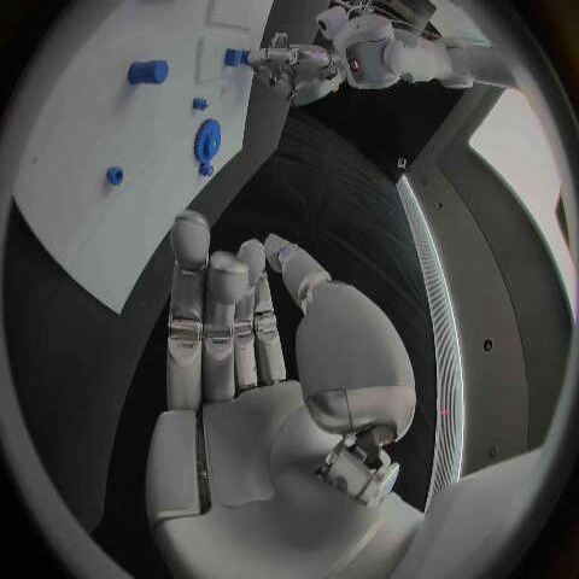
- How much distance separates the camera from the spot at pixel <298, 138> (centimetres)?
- 181.3 cm
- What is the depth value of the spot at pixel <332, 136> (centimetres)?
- 226.1 cm
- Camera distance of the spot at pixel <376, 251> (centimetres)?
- 131.8 cm
